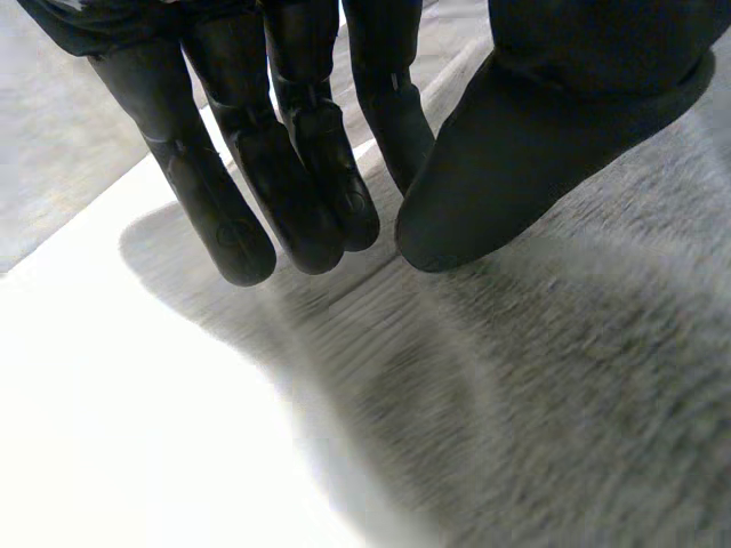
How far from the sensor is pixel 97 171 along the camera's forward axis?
0.54 m

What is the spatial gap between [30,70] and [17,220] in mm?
164

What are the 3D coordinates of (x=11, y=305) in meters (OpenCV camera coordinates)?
(-0.339, 0.026, 0.425)

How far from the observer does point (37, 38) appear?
1.566 feet

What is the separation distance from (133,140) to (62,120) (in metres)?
0.08

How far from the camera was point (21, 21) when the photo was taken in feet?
1.53

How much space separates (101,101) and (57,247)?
7.22 inches

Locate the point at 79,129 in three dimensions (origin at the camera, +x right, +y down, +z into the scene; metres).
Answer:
(-0.335, -0.173, 0.519)

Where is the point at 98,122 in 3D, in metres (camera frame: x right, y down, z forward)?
(-0.320, -0.185, 0.530)

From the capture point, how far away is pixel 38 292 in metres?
0.42

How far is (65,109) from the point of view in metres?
0.51

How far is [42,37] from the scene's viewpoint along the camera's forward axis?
1.578ft

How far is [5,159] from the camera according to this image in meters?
0.48

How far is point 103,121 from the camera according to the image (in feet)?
1.75

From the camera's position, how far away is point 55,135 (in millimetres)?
504
